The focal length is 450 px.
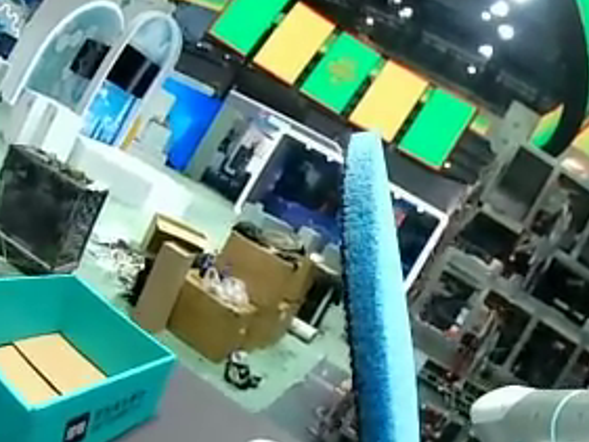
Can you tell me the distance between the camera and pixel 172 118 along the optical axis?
758.3cm

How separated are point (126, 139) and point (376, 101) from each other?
411.6 centimetres

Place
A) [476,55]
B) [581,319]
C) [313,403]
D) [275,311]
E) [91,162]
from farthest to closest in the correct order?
1. [476,55]
2. [91,162]
3. [275,311]
4. [313,403]
5. [581,319]

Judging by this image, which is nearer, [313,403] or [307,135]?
[313,403]

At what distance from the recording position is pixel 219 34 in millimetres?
7268

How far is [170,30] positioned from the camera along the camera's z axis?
580.3 centimetres

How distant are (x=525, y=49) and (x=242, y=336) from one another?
5621 mm

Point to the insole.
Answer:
(372, 438)

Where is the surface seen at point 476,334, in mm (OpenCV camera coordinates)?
(942, 583, 2115)

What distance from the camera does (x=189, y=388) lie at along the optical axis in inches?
37.89

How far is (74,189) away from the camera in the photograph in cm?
241.5

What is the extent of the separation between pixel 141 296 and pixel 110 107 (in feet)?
12.805

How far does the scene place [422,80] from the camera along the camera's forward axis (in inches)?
285.68

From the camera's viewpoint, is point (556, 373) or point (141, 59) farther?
point (141, 59)

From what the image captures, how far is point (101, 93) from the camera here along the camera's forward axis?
5.552 m

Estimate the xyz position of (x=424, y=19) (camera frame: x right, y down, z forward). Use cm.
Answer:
(196.2, -357.1, 694.7)

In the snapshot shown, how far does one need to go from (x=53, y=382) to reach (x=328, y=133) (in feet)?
23.710

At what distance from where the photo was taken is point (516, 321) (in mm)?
2099
